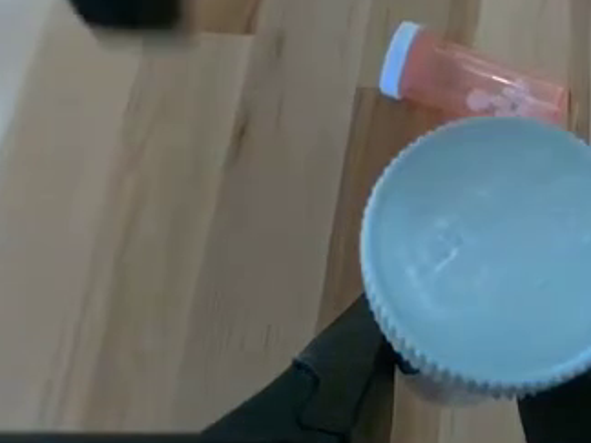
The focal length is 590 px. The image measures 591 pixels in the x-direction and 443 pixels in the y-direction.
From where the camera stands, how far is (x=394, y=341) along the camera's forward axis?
6.5cm

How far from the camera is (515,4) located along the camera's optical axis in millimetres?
218

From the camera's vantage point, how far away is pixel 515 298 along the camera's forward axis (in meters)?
0.060

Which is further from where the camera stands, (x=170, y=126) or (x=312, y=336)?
(x=170, y=126)

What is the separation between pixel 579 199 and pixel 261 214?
0.157 m

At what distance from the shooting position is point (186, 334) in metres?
0.205

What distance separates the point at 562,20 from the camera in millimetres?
211

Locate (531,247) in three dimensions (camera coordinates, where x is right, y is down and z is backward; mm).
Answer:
(26, 3, -62)

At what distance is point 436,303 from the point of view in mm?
62

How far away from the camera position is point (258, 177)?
21.8cm

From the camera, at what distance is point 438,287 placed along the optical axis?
0.063 metres

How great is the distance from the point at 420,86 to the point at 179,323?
0.116 meters

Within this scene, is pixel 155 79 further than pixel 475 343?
Yes

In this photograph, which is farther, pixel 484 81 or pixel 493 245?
pixel 484 81

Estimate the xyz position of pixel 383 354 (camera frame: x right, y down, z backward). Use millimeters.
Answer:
(12, 18, -79)

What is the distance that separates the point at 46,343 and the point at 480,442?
0.146 meters

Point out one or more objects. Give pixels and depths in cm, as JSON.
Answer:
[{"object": "small white-capped medicine bottle", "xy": [500, 254], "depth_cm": 6.2}, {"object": "pink-orange bottle", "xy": [482, 79], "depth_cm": 20.5}]

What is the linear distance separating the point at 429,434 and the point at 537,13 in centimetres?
15.9
